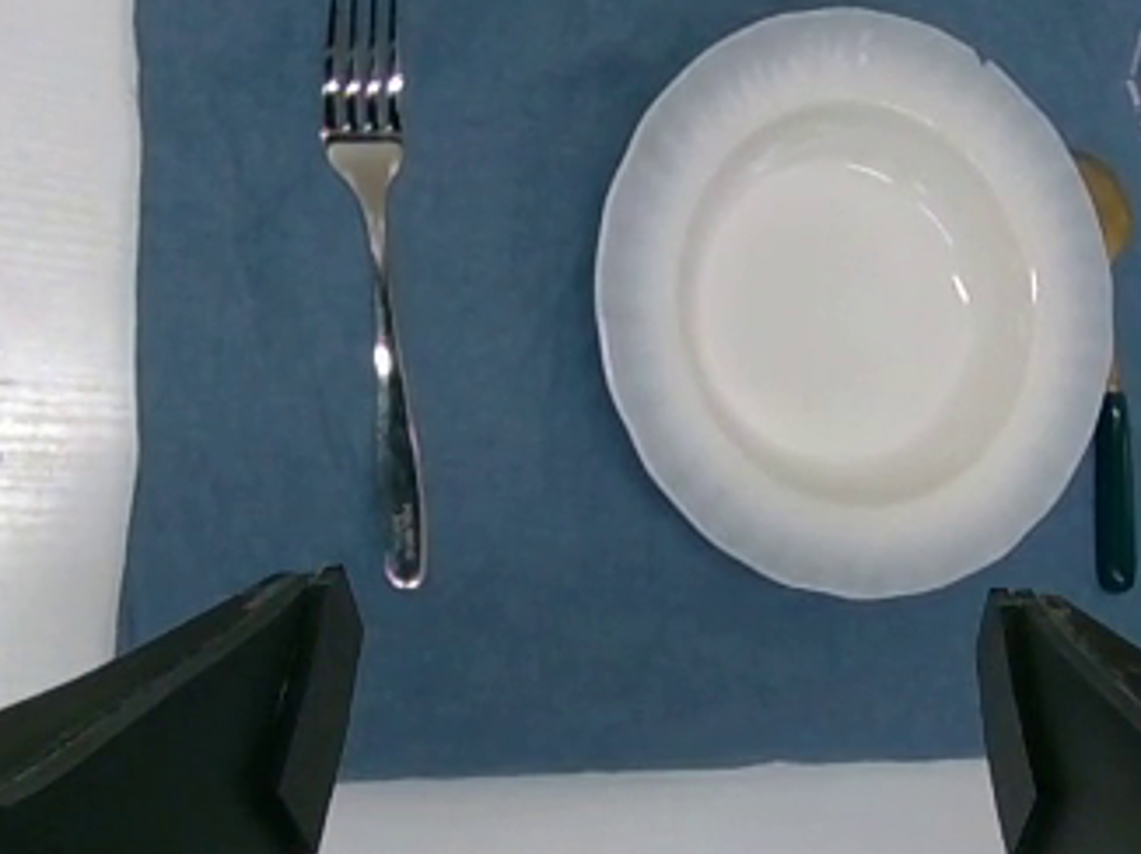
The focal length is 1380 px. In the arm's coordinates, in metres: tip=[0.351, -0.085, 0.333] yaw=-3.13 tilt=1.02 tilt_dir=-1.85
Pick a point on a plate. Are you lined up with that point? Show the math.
Plate: pixel (848, 239)
Spot straight below the gripper: (276, 580)
Error right in the image ≈ 0.200 m
Error up in the image ≈ 0.128 m
Image right, in the arm's axes = (cos(yaw), sin(yaw)) = (cos(-3.13), sin(-3.13)) = (-1.000, -0.012)
Image up, in the arm's axes = (-sin(yaw), cos(yaw)) = (0.012, -1.000)
Move = error right × image right + error up × image up = 0.200 × (-1.000, -0.012) + 0.128 × (0.012, -1.000) = (-0.198, -0.130) m
Goal = tip + move = (0.351, -0.085) + (-0.198, -0.130) = (0.153, -0.215) m
Length of the move = √((-0.198)² + (-0.130)²) = 0.237 m
Lined up (within 0.02 m)? 0.237 ≥ 0.02, so no
